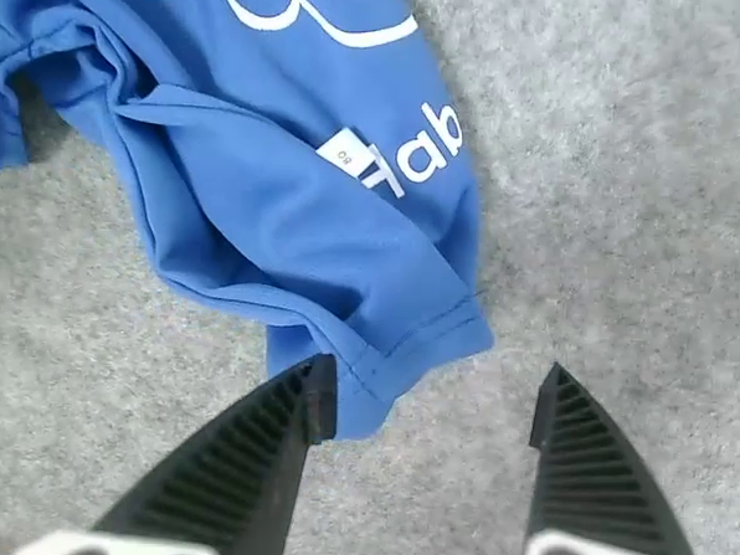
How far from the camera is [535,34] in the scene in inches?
7.37

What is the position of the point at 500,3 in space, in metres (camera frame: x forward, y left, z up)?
(0.184, -0.043, 0.089)

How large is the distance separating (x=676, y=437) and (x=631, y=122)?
139mm

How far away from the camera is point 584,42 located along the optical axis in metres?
0.189

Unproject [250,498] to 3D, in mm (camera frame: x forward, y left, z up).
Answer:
(89, 19, -35)

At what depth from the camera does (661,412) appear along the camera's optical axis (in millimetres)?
239

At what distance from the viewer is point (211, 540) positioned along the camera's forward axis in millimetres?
80

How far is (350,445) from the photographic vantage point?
0.238 m

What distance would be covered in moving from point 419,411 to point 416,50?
0.140 m

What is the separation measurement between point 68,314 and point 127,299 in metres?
0.023

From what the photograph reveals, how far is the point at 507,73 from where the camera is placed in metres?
0.191

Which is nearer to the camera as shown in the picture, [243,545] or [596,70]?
[243,545]

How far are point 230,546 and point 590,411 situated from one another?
6.9 centimetres

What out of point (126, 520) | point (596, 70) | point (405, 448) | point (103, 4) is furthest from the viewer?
point (405, 448)

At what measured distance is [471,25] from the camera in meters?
0.185

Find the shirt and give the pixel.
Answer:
[299, 194]

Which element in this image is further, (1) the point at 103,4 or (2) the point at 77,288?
(2) the point at 77,288

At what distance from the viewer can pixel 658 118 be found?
199 mm
